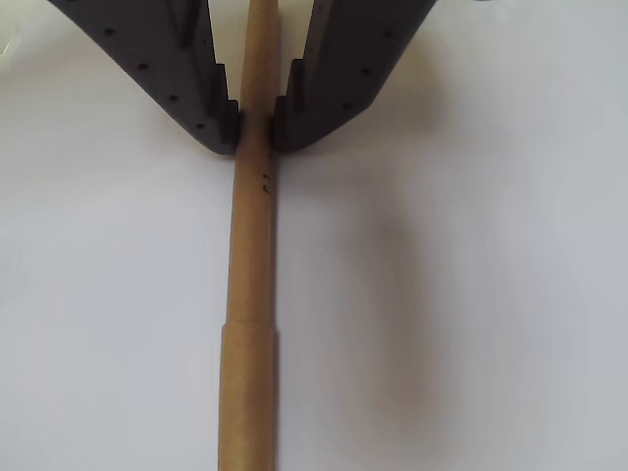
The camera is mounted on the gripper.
(1) Less than 20 centimetres from the camera: is that where the point at (x=70, y=387) is? Write 1 for yes and 0 for no.
Solution: 1
(2) Less than 20 centimetres from the camera: is that where the point at (x=66, y=374) is? Write 1 for yes and 0 for no.
Solution: 1
(3) Less than 5 centimetres from the camera: is that where the point at (x=520, y=363) is? Write 1 for yes and 0 for no.
Solution: 0
(4) Less than 20 centimetres from the camera: is that where the point at (x=394, y=363) is? Write 1 for yes and 0 for no.
Solution: 1
(5) Less than 7 centimetres from the camera: is that where the point at (x=355, y=329) is? Write 1 for yes and 0 for no.
Solution: 0
